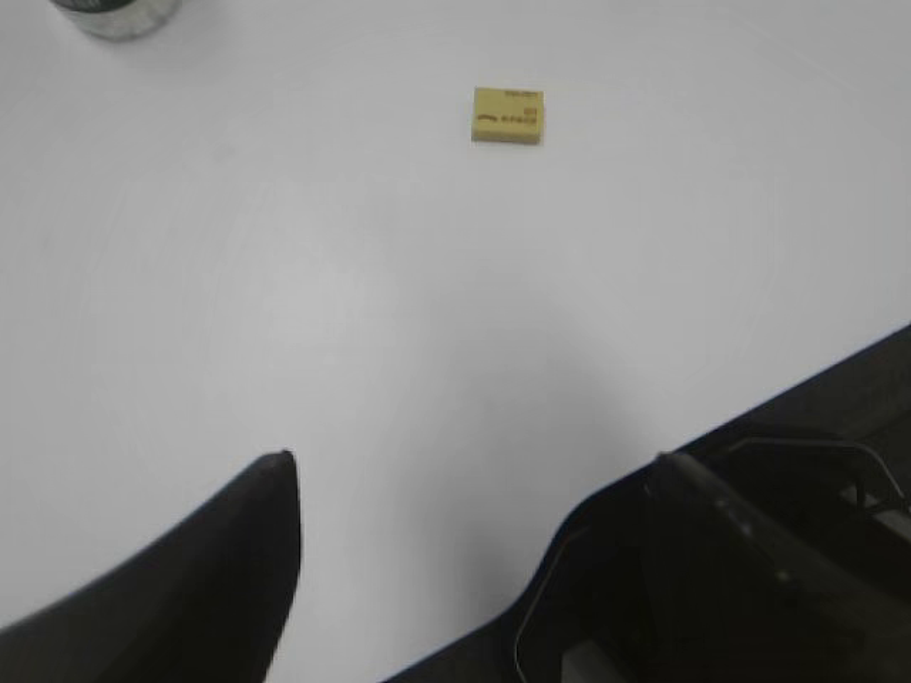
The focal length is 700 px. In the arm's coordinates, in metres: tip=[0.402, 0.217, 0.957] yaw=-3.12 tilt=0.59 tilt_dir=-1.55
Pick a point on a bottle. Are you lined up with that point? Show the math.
Bottle: pixel (116, 22)
Going straight down, the gripper lands at: (462, 492)
Offset right in the image ≈ -0.158 m
Offset up in the image ≈ 0.205 m
Image right, in the arm's axes = (cos(yaw), sin(yaw)) = (cos(-3.12), sin(-3.12)) = (-1.000, -0.022)
Image up, in the arm's axes = (-sin(yaw), cos(yaw)) = (0.022, -1.000)
Move = offset right * image right + offset up * image up = -0.158 * (-1.000, -0.022) + 0.205 * (0.022, -1.000) = (0.163, -0.202) m
Target = tip + move = (0.402, 0.217) + (0.163, -0.202) = (0.565, 0.015) m
Length of the move = sqrt(0.163^2 + (-0.202)^2) = 0.260 m
Lined up (within 0.02 m)? 0.260 >= 0.02, so no
